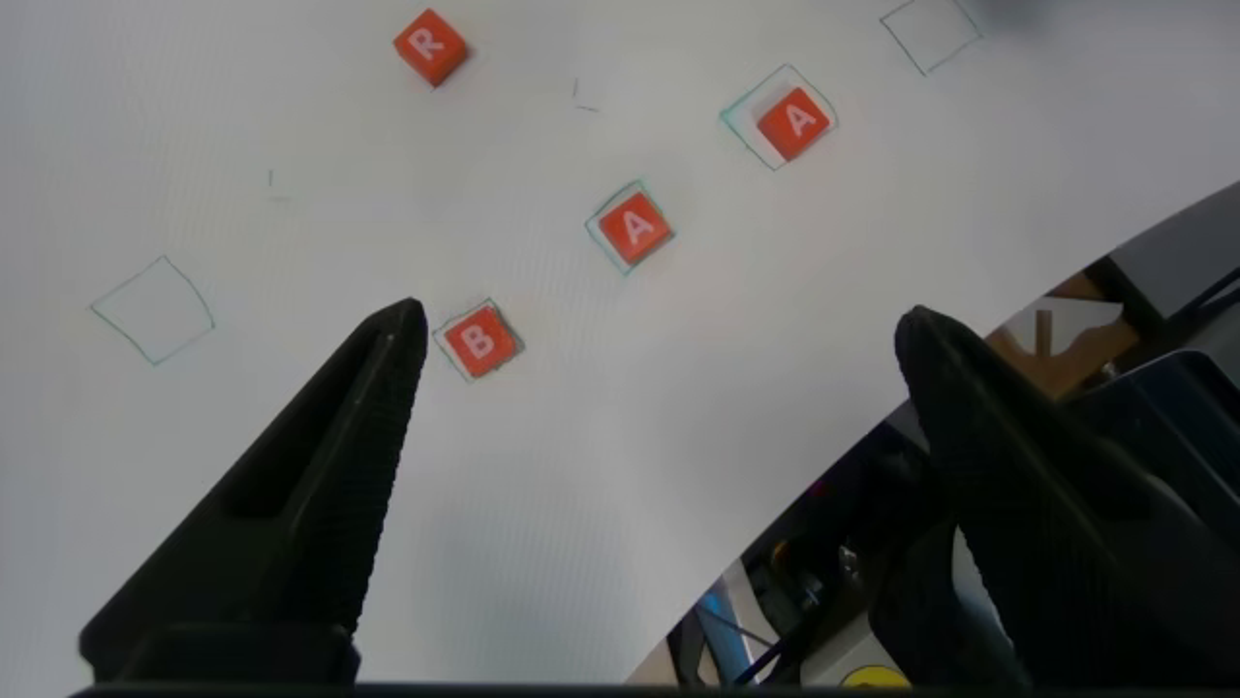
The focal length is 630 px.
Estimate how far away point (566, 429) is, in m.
0.364
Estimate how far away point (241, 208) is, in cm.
35.8
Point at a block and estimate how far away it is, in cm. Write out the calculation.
Location: (795, 123)
Edge pixels: (771, 143), (815, 105)
Span in pixels = sqrt((815 - 771)^2 + (143 - 105)^2) = 58 px
Actual span ≈ 3.3 cm
Distance = focal length * actual span / span in pixels = 630 * 3.3 / 58 = 35.8 cm
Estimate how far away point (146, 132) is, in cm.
35.7
